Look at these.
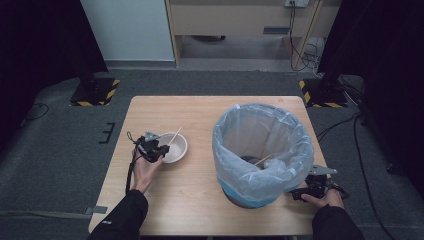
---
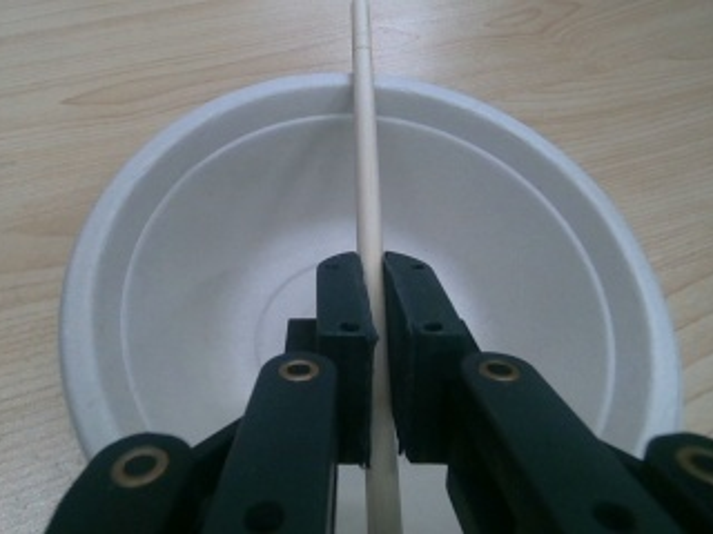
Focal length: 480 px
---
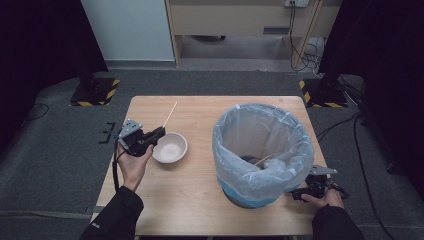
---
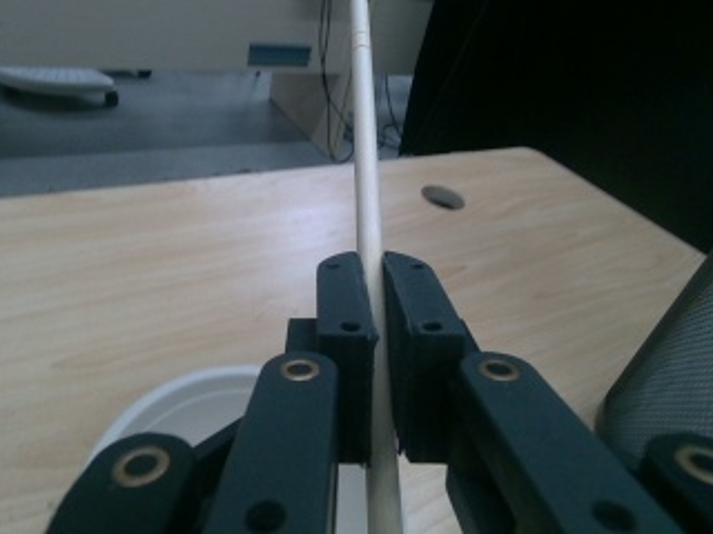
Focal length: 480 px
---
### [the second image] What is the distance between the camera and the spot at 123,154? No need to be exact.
172 mm

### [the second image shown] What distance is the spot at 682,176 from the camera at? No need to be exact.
212 mm

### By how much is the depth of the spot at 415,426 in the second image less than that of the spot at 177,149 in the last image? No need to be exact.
1576 mm

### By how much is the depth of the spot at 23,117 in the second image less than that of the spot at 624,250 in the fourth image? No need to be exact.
374 mm

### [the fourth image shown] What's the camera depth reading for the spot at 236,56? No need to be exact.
1421 mm

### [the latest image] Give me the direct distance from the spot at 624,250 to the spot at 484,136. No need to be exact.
1221 mm

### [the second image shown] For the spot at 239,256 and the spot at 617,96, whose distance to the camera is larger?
the spot at 617,96

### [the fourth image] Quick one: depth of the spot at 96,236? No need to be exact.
354 mm

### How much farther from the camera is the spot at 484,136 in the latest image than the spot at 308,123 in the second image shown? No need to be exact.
1545 mm

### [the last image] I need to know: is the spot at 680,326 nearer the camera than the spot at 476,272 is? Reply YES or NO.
YES

